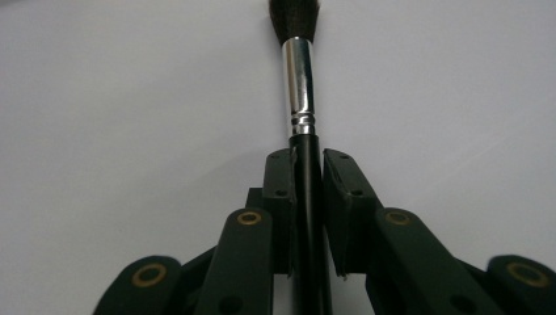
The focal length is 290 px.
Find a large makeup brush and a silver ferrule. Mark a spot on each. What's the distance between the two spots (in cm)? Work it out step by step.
Large makeup brush: pixel (294, 13), depth ≈ 11.4 cm
Silver ferrule: pixel (295, 47), depth ≈ 11.0 cm
Gap in the image plane ≈ 1.6 cm
Depth gap = 11.4 - 11.0 = 0.4 cm
Distance = √(gap in the image plane² + depth gap²) = √(1.6² + 0.4²) = 1.6 cm
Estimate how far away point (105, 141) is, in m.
0.12
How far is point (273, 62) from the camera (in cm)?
13.4
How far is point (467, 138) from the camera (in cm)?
12.1
